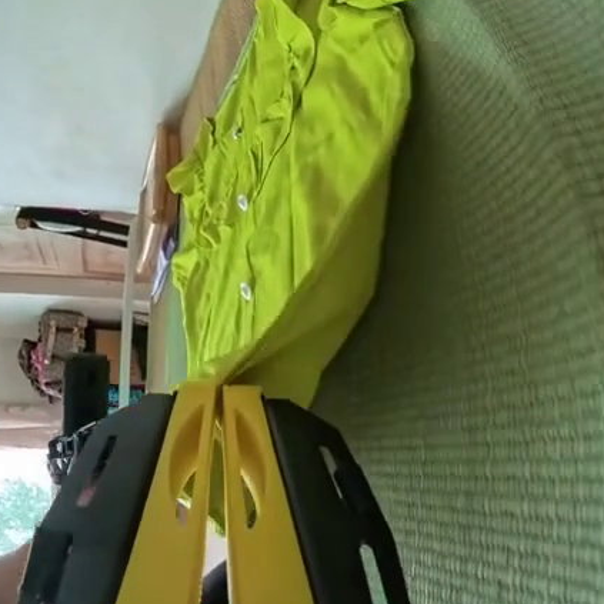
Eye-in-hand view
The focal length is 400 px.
Q: How far into the scene is the spot at pixel (213, 37), counting from the camera? A rough figure will do. Answer in a sentence.
A: As far as I can tell, the spot at pixel (213, 37) is 918 mm from the camera.
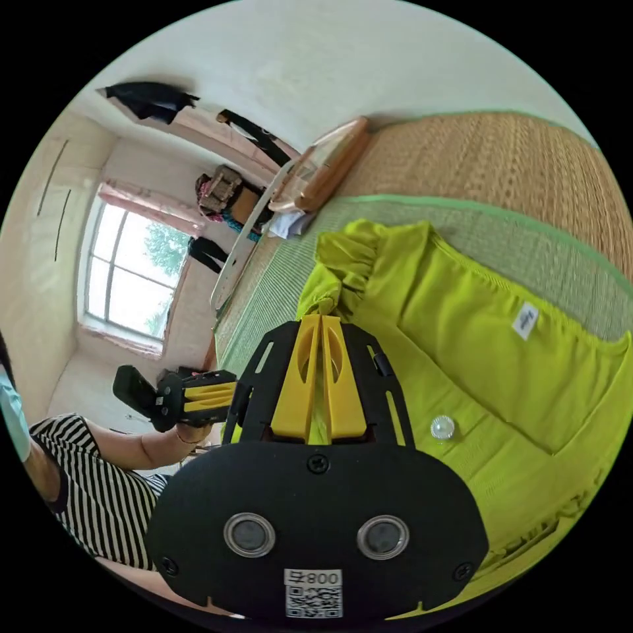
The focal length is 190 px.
Q: How far into the scene is the spot at pixel (184, 261), counting from the camera? A rough figure will do. Answer in a sentence.
A: As far as I can tell, the spot at pixel (184, 261) is 3431 mm from the camera.
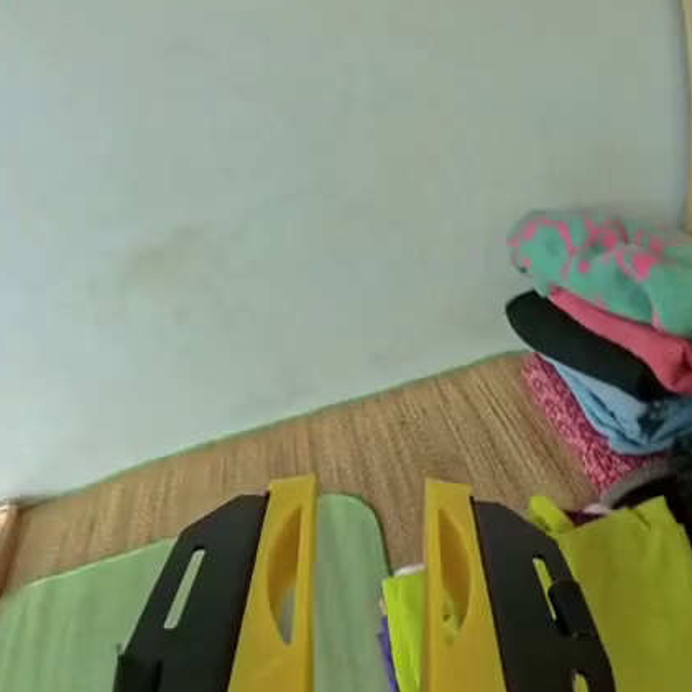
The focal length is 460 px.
Q: How far into the scene is the spot at pixel (441, 186), counting from the camera? A rough figure will do. Answer in a sentence.
A: As far as I can tell, the spot at pixel (441, 186) is 999 mm from the camera.
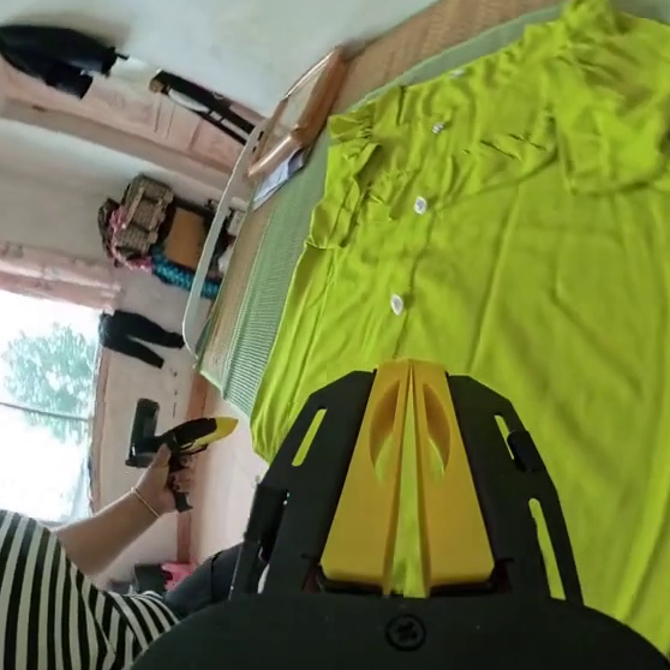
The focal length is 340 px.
Q: How far into the scene is the spot at pixel (575, 142), counting from the camera? A rough figure will do. Answer in a sentence.
A: As far as I can tell, the spot at pixel (575, 142) is 281 mm from the camera.
